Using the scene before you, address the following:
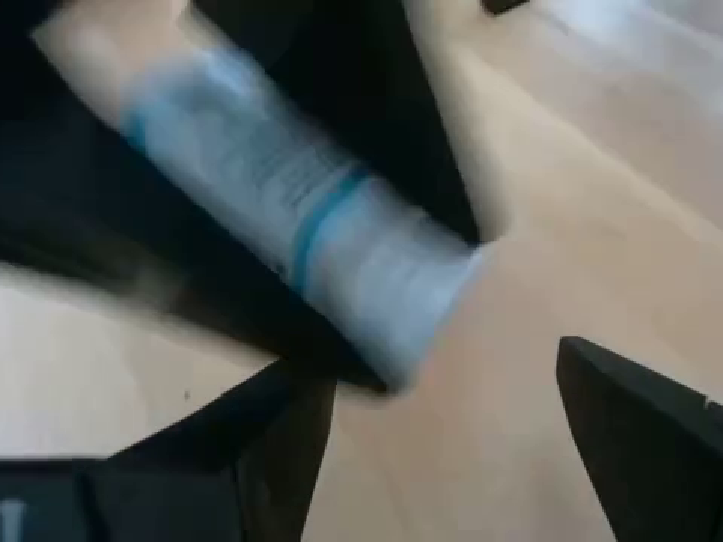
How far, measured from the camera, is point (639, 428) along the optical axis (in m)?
0.07

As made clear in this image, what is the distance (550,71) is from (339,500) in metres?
0.20

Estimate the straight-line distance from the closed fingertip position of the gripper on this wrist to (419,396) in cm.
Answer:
4.3

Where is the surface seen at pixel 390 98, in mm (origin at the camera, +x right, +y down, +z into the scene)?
(5, -29, 83)

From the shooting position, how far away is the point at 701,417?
6.4 cm

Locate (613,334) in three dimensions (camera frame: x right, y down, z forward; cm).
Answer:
(7.8, 2.0, 14.5)

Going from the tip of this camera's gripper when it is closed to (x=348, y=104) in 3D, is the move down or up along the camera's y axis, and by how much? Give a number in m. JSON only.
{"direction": "up", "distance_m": 0.047}

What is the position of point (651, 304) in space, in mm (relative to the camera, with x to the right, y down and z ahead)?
(92, 11, 149)

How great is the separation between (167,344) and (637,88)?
217 mm

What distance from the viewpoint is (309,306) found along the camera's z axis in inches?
3.70

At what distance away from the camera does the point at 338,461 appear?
13.9cm

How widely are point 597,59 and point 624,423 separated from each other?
203mm

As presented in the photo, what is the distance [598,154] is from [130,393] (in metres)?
0.19

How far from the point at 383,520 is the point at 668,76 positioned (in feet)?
0.71

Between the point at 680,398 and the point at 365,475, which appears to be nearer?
the point at 680,398

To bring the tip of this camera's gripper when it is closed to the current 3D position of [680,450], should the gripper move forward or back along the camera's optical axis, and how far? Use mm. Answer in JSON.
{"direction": "back", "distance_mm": 44}

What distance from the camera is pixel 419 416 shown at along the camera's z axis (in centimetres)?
14.3

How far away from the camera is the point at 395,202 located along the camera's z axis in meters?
0.09

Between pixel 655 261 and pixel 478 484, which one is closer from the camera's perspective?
pixel 478 484

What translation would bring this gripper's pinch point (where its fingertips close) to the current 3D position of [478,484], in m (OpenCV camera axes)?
(0.011, 0.039, 0.021)

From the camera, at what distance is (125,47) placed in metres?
0.28

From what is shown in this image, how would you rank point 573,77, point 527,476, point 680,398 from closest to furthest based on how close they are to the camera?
1. point 680,398
2. point 527,476
3. point 573,77

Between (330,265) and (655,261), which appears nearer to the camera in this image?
(330,265)

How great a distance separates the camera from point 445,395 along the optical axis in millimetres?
145

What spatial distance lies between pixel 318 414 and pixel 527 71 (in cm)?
20.0

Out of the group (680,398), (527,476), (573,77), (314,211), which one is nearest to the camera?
(680,398)

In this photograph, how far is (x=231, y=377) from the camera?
160mm
